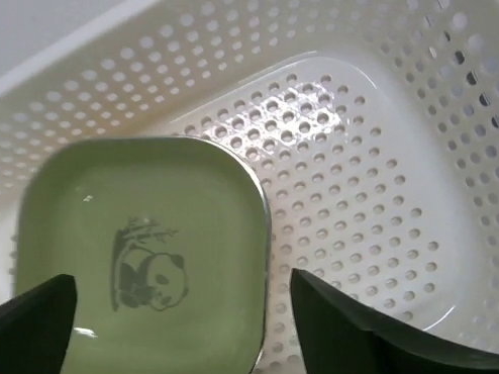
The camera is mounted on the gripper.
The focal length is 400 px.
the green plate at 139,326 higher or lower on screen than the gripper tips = Lower
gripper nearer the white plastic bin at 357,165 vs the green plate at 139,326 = The green plate
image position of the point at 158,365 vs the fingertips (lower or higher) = Lower
